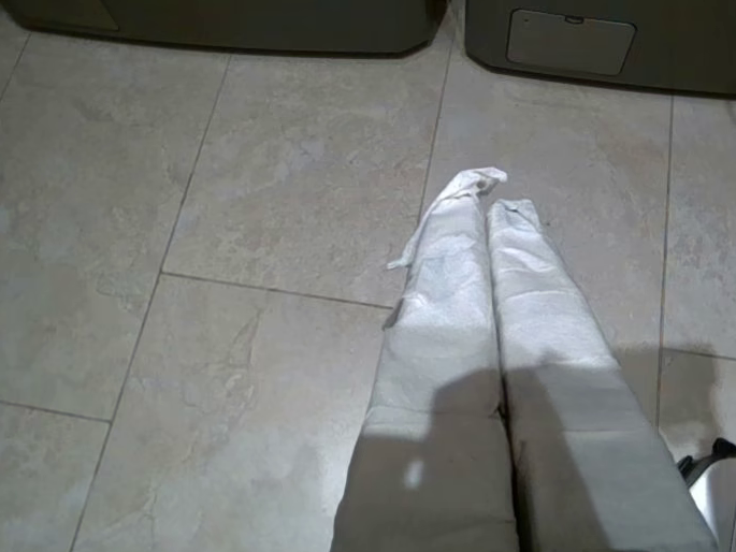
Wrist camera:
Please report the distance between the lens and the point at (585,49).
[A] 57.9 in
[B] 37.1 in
B
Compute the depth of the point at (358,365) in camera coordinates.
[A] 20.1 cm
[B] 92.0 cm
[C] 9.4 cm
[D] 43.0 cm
B
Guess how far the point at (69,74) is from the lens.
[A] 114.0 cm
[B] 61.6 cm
A
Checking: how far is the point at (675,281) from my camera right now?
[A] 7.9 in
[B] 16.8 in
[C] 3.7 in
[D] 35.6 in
D
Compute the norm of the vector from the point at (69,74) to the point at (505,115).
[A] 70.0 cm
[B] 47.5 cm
A
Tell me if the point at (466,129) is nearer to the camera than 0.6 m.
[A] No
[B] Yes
A
